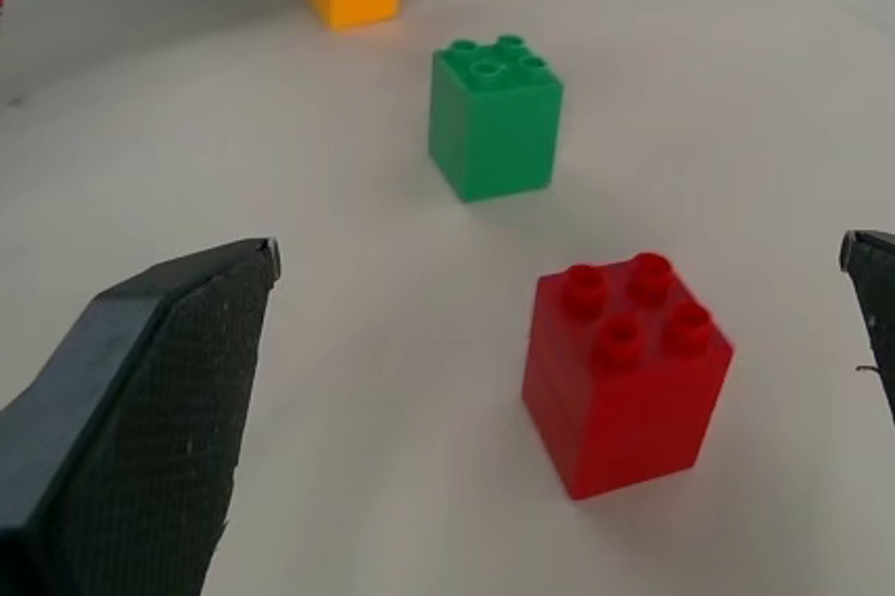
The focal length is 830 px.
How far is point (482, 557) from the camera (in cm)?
16.2
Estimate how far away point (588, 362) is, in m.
0.158
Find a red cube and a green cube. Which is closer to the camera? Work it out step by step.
Red cube: pixel (630, 356), depth ~ 15.6 cm
Green cube: pixel (494, 113), depth ~ 24.6 cm
Depths: 15.6 < 24.6
Closer: red cube
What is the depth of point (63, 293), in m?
0.210
